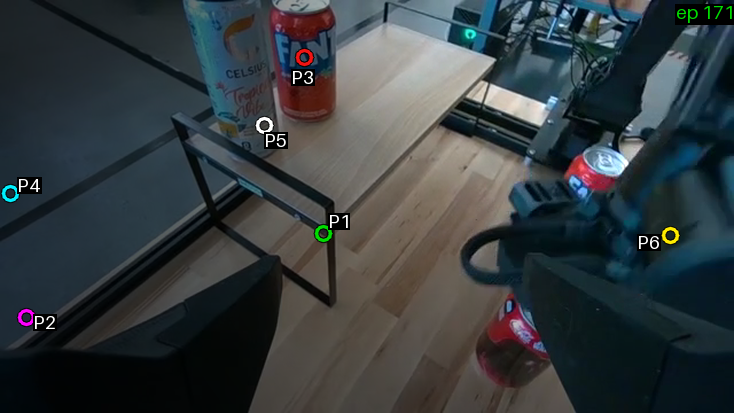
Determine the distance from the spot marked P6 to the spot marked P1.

Around 250 millimetres

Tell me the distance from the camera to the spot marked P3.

Around 359 millimetres

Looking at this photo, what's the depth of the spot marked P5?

Around 356 millimetres

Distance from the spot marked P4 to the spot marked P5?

Around 1996 millimetres

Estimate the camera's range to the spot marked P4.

Around 1655 millimetres

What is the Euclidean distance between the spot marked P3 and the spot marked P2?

Around 1583 millimetres

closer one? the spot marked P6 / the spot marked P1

The spot marked P6

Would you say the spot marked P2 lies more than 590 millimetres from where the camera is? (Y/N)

Y

